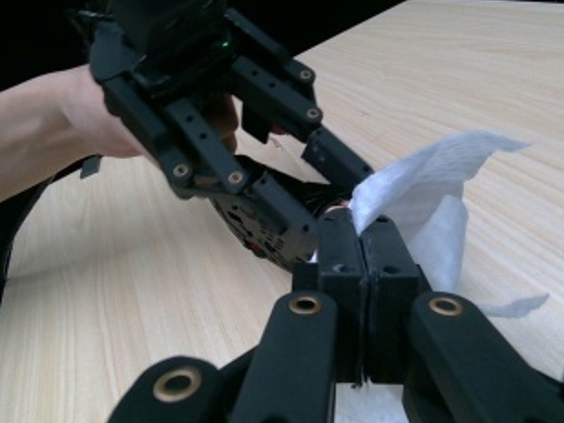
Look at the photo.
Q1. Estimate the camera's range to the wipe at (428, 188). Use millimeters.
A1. 123mm

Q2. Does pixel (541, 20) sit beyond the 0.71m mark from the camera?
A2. No

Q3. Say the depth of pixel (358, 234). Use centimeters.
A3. 9.5cm

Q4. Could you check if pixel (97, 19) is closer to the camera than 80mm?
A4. No

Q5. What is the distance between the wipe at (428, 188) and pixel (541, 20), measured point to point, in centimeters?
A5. 38.5cm

